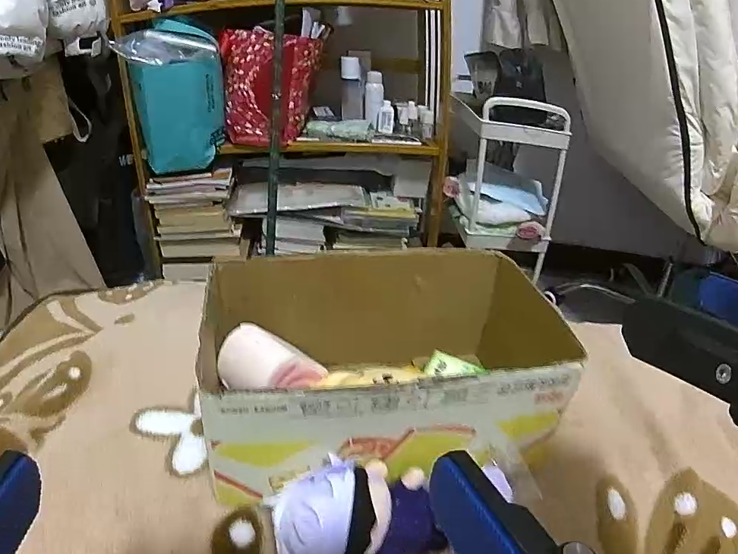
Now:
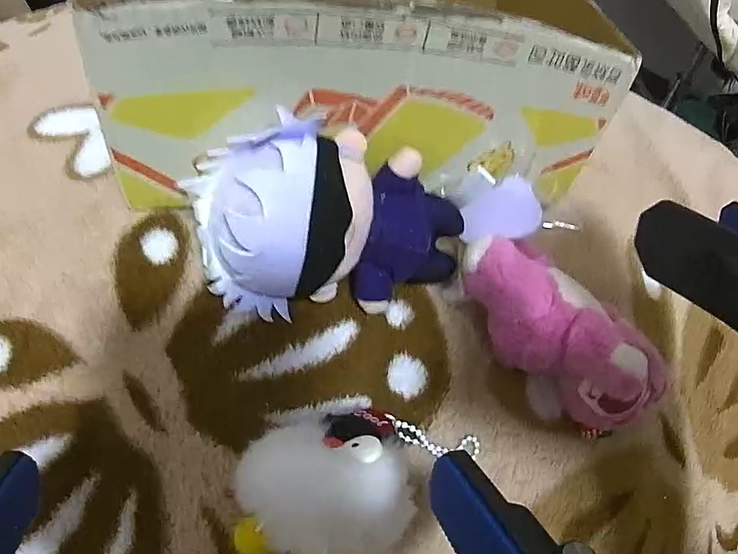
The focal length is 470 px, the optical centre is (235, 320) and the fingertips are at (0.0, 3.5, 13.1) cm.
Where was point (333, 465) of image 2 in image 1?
out of view
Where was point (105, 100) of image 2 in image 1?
[214, 443]
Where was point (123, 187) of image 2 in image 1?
[216, 490]
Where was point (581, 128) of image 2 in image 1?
[544, 421]
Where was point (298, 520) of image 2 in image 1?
out of view
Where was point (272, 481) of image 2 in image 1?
out of view
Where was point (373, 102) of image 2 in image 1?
[391, 440]
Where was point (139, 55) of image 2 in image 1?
[241, 421]
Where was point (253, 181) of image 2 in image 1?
[313, 503]
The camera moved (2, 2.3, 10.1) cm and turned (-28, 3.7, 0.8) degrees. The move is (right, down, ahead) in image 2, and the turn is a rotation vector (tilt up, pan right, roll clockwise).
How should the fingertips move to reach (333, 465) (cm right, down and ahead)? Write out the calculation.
Same point in image 1: out of view, so can't triangulate
Estimated depth: about 13.7 cm
Right of the camera: about 3.0 cm
Down from the camera: about 4.5 cm
From the fingertips = (right, down, depth) - fingertips = (3.0, 4.5, 13.7) - (0.0, 3.5, 13.1) = (3.0, 1.0, 0.6) cm
Would the fingertips close on that exact spot? maybe
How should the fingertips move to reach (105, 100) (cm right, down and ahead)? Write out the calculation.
Same point in image 1: (214, 443)
Lens distortion: too large to triangulate
Estimated depth: about 15.8 cm
Right of the camera: about -4.9 cm
Down from the camera: about -8.2 cm
From the fingertips = (right, down, depth) - fingertips = (-4.9, -8.2, 15.8) - (0.0, 3.5, 13.1) = (-4.9, -11.7, 2.7) cm
Would the fingertips close on that exact spot? no
